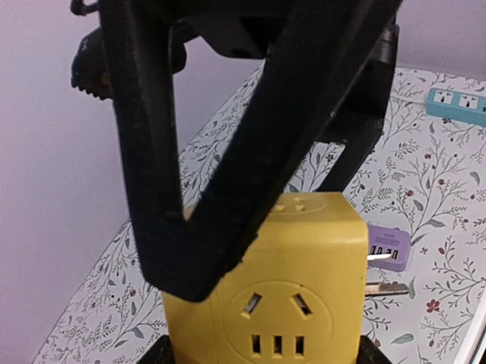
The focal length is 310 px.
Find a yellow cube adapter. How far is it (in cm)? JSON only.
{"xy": [277, 327], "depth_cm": 8.1}
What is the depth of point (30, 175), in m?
0.497
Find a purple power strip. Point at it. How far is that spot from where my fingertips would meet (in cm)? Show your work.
Where the fingertips would meet: at (264, 355), depth ≈ 9.3 cm
Purple power strip: at (386, 241), depth ≈ 39.1 cm
Forward = object depth - fingertip depth = 39.1 - 9.3 = 29.8 cm
Right of the fingertips ≈ 16.5 cm
Down from the fingertips ≈ 0.9 cm
Distance = √(forward² + right² + down²) = √(29.8² + 16.5² + 0.9²) = 34.1 cm
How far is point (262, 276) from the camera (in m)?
0.079
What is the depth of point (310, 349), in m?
0.081
